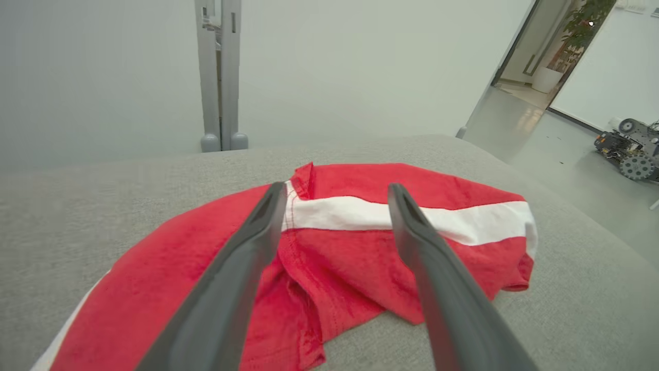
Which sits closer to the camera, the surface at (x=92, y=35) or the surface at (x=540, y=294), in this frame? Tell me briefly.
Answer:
I'd say the surface at (x=540, y=294).
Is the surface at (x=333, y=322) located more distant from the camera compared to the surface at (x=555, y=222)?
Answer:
Nope
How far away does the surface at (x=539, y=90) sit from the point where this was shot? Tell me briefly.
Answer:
I'd estimate 378 centimeters.
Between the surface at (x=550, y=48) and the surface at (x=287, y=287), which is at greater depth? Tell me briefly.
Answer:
Looks like the surface at (x=550, y=48).
